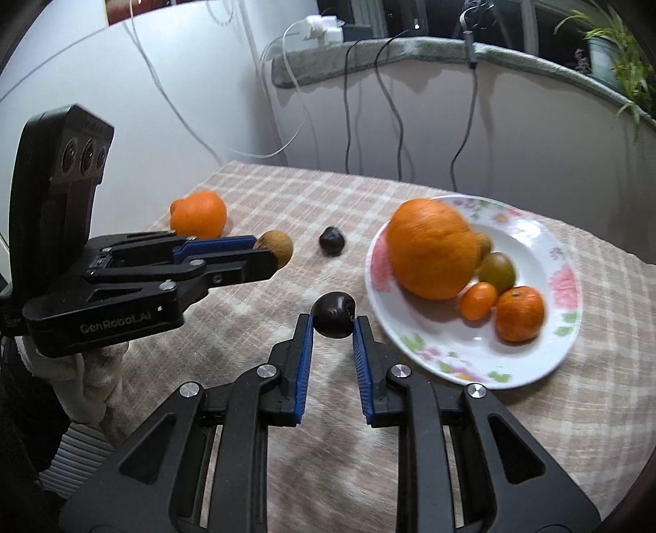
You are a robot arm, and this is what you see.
Of the dark fruit near (333, 311) and the small orange near (479, 298), which lies nearer to the camera?
=> Looks like the dark fruit.
how wide would u say the dark fruit near (333, 311) is
(Unit: cm)
=> Around 2.1 cm, I'd say.
